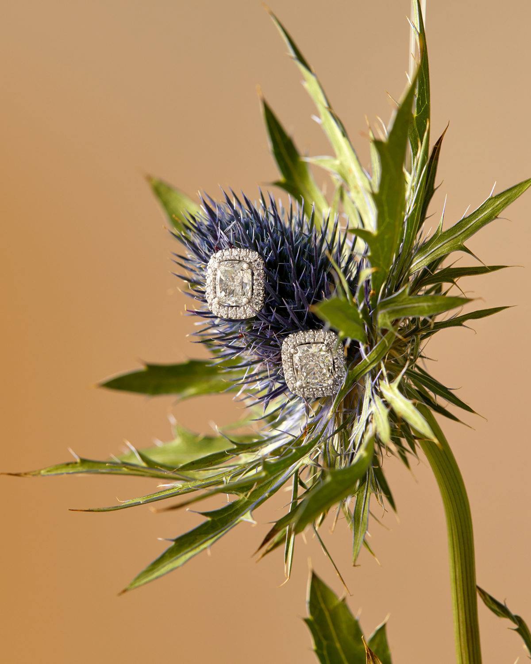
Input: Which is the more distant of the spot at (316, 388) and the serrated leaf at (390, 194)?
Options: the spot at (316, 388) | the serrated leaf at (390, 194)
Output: the spot at (316, 388)
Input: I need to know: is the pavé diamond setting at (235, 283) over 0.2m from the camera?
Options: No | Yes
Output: No
